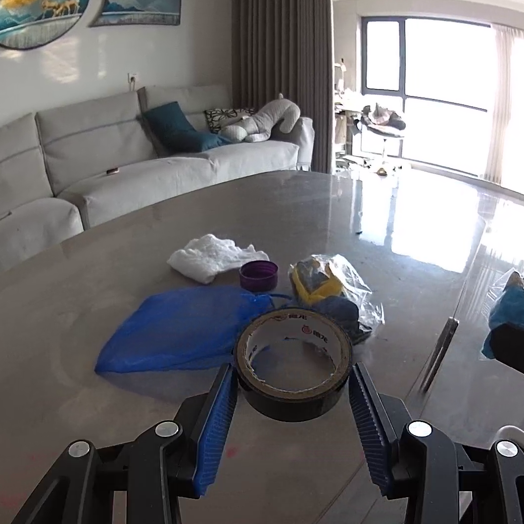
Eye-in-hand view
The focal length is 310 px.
- in the frame, does the black tape roll sit left or right of the white tissue?
- right
- the move from the purple jar lid @ (257, 275) to the black tape roll @ (309, 326) in camera left/right, up/down, forward/back?
- right 47 mm / down 40 mm / back 221 mm
- Would the black tape roll turn out narrow enough for fingers spreading to 100 mm? Write 1 for yes and 0 for no.
- 1
- To be at the black tape roll, must the white tissue go farther from the camera or closer to it?
- closer
